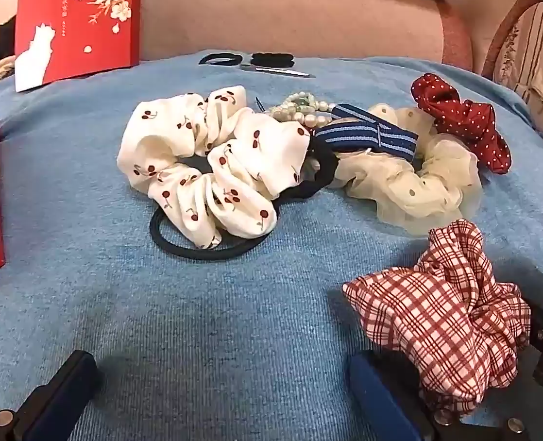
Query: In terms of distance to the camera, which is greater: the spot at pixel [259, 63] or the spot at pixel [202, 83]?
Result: It would be the spot at pixel [259, 63].
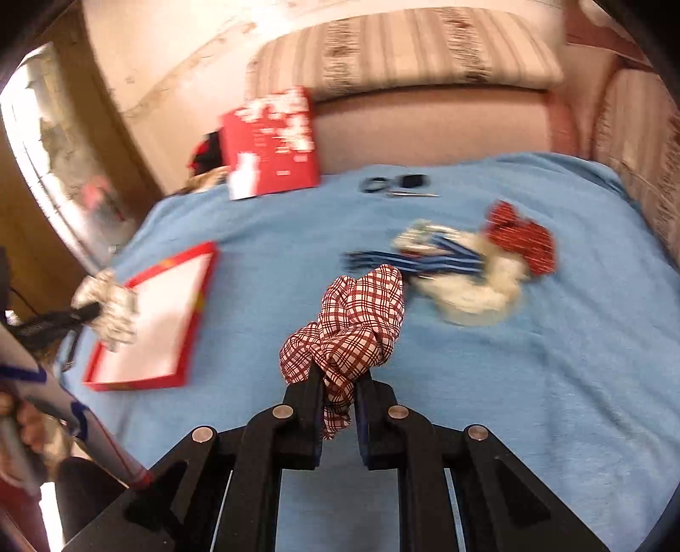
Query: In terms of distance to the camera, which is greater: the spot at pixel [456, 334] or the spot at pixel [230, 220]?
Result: It would be the spot at pixel [230, 220].
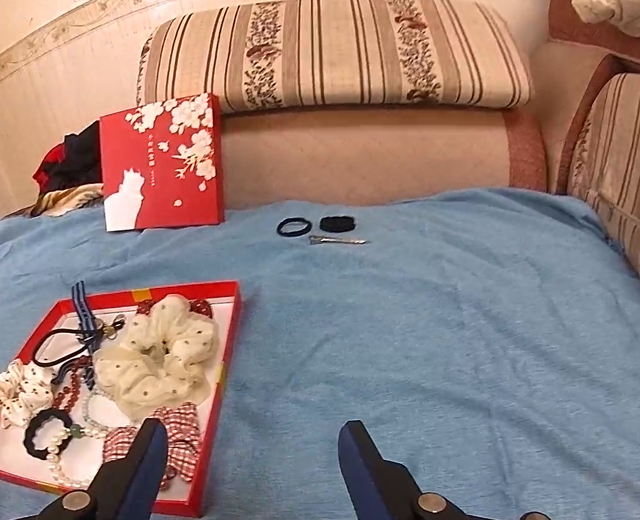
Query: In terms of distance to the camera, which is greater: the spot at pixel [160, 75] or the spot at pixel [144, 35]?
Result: It would be the spot at pixel [144, 35].
